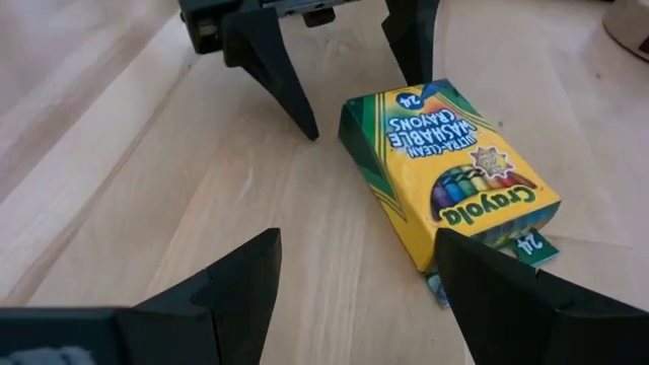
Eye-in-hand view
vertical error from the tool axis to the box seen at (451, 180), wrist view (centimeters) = up: 0.3
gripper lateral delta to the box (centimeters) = right: 4.8
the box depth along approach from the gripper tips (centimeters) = 4.9
